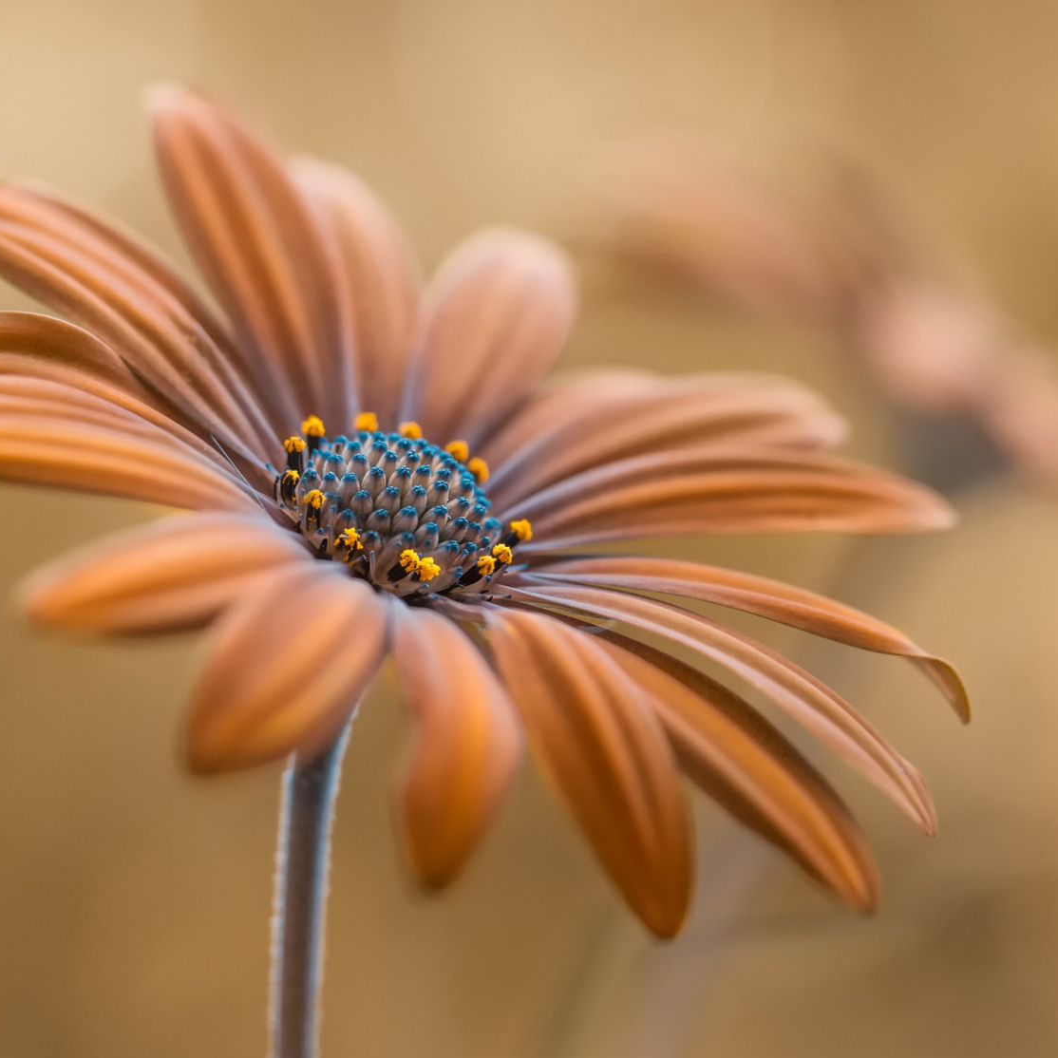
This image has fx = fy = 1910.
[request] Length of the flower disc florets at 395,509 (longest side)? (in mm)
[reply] 13 mm.
